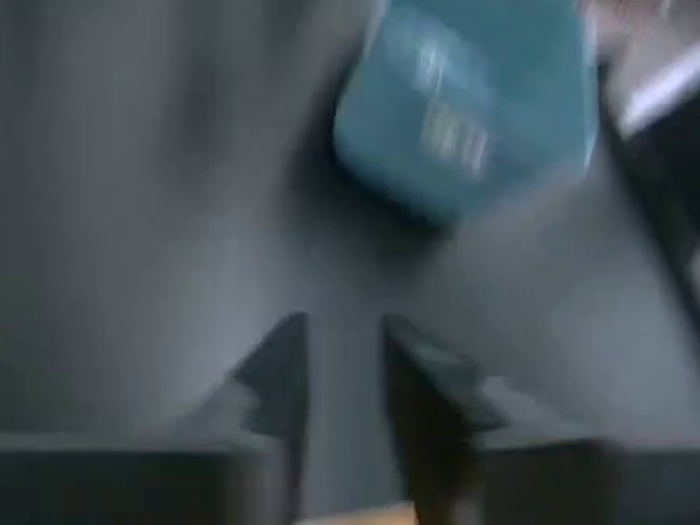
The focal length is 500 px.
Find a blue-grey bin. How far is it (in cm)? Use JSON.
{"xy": [471, 107], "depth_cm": 33.3}
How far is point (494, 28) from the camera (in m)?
0.536
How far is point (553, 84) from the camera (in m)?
0.436
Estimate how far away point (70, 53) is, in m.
0.364
